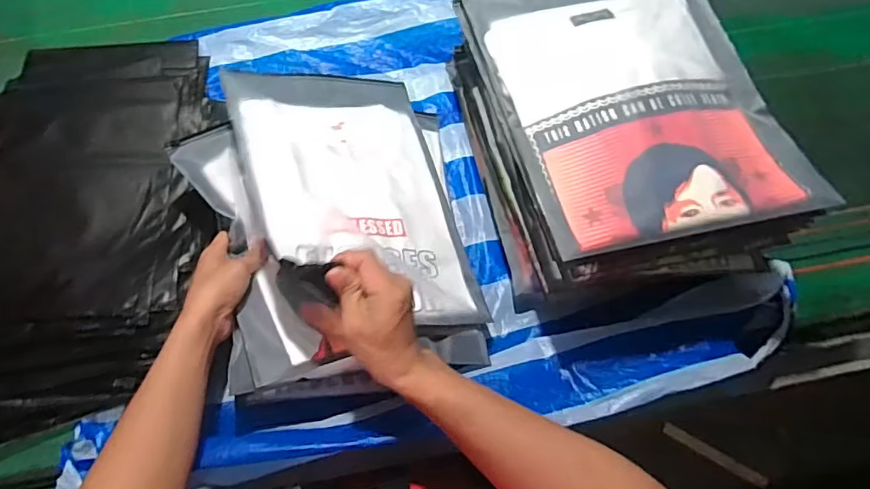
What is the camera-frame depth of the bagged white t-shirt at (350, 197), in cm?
59.8
